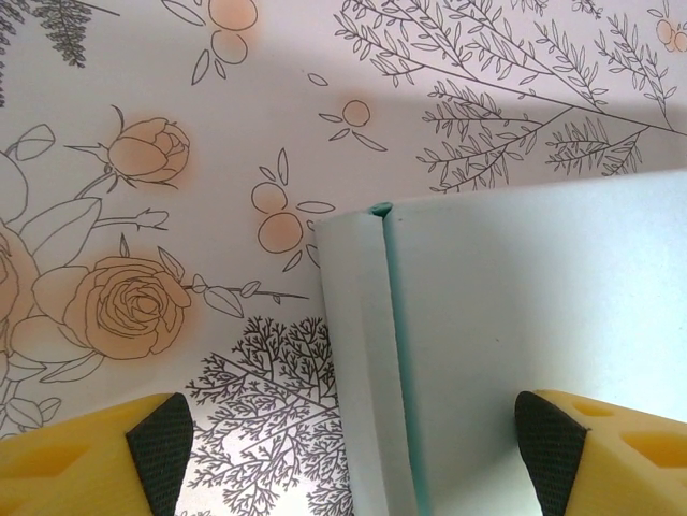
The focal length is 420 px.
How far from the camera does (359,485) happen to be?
0.366 ft

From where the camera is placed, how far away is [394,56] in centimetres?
12.8

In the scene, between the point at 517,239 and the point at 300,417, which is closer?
the point at 517,239

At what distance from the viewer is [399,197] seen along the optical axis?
0.129 m

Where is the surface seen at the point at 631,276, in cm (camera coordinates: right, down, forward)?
(7.6, 0.5, 11.0)

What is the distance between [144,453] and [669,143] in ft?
0.690

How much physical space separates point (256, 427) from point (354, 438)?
0.094 ft

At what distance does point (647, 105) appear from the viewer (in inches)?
6.50

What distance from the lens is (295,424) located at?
4.70 inches

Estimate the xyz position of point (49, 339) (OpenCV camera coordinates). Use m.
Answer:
(-0.071, 0.019, 0.099)

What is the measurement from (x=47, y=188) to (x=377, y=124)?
8.9 centimetres

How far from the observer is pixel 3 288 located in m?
0.096

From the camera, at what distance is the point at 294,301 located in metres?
0.119

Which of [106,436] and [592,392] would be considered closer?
[106,436]

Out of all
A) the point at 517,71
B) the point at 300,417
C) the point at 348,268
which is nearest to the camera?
the point at 348,268

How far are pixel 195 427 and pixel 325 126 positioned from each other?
91 mm

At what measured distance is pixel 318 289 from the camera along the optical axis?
122 mm
